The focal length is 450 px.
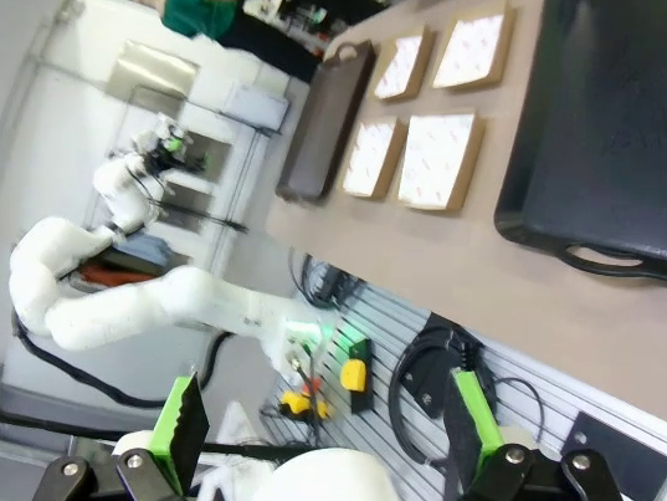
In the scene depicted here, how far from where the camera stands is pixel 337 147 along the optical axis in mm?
912

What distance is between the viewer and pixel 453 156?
1.931ft

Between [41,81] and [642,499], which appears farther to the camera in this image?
[41,81]

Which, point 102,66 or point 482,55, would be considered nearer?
point 482,55

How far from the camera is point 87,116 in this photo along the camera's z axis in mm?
3637

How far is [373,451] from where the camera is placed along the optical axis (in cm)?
78.6

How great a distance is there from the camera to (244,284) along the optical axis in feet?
12.624

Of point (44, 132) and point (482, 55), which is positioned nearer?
point (482, 55)

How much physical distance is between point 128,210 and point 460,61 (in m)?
0.844

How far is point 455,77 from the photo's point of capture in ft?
2.075

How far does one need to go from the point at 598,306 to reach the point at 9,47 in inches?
151.69

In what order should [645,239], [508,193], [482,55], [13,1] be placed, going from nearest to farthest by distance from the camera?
[645,239] < [508,193] < [482,55] < [13,1]

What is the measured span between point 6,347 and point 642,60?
481.4 centimetres

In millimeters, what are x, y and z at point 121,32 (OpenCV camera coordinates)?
(-2035, -2116, 3674)

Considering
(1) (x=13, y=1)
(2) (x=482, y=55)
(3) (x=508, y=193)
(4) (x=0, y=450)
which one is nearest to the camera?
(3) (x=508, y=193)

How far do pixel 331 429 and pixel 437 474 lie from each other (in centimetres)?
32.6

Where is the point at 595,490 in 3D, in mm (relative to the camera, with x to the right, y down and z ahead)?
(57, 51, 76)

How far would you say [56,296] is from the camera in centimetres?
86.1

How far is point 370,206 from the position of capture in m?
0.765

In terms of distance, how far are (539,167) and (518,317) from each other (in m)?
0.170

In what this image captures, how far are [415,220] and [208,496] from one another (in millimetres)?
1002

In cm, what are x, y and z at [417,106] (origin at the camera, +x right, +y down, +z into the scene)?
(14.3, -24.2, 72.3)

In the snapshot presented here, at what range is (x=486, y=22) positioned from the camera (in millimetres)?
607
